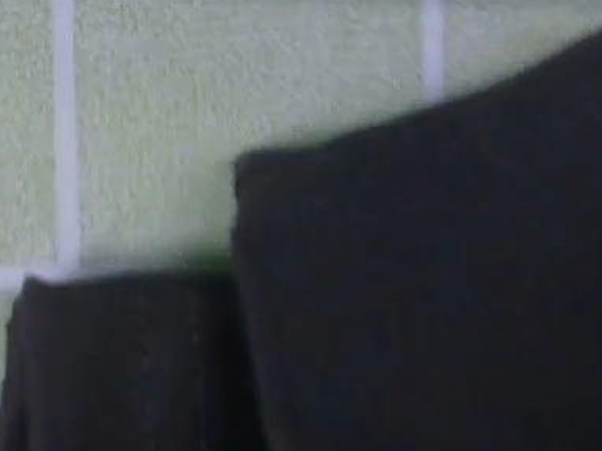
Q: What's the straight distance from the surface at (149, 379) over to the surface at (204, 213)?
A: 2.3 centimetres
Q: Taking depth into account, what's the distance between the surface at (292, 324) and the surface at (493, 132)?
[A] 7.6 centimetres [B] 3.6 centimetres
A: [B] 3.6 centimetres
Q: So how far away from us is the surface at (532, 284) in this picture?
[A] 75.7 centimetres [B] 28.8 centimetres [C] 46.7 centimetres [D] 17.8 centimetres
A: [D] 17.8 centimetres
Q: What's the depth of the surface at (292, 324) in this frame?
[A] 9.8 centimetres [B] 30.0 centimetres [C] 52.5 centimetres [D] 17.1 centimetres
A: [D] 17.1 centimetres
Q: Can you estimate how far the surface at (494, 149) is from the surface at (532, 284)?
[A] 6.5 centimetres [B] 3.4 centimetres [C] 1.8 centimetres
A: [C] 1.8 centimetres
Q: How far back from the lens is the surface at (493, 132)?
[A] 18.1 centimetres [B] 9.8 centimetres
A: [A] 18.1 centimetres
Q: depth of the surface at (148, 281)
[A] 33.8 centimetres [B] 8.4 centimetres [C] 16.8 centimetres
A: [C] 16.8 centimetres
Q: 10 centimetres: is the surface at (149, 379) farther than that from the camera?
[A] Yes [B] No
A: [A] Yes
